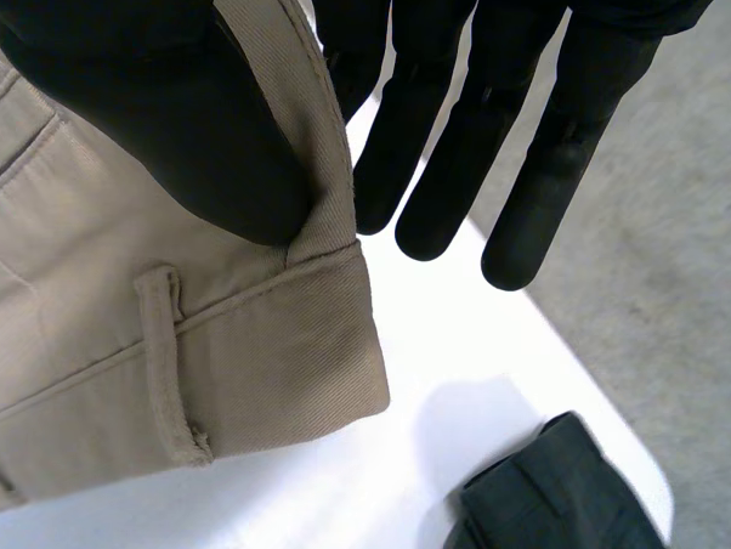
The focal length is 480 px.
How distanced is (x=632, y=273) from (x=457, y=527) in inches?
16.57

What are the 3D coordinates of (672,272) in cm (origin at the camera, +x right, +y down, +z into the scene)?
(39.1, -0.2, 60.8)

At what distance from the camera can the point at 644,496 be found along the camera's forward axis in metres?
0.628

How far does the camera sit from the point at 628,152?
596 mm

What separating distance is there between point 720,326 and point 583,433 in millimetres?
267

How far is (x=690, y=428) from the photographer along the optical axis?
2.145 feet

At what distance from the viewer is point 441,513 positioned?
40.4 cm

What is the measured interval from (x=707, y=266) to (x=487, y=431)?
1.153 ft

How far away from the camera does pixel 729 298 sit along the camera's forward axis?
1.908 feet

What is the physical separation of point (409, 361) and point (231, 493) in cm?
22.3

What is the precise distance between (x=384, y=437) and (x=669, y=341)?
0.451 meters

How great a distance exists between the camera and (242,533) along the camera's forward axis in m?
0.304

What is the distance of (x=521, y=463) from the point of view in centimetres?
40.1

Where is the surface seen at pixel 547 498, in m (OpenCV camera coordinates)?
(0.147, 0.182, 0.387)

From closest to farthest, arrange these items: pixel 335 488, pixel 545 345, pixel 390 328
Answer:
1. pixel 335 488
2. pixel 390 328
3. pixel 545 345

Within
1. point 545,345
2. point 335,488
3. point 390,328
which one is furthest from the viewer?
point 545,345

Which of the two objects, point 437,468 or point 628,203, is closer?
point 437,468

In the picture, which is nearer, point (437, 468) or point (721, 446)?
point (437, 468)

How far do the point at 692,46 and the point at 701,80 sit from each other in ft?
0.125

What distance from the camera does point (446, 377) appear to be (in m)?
0.504

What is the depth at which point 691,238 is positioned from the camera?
585mm

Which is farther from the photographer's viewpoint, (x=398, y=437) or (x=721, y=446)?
(x=721, y=446)

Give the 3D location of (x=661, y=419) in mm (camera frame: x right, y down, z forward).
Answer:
(417, 205, 673)
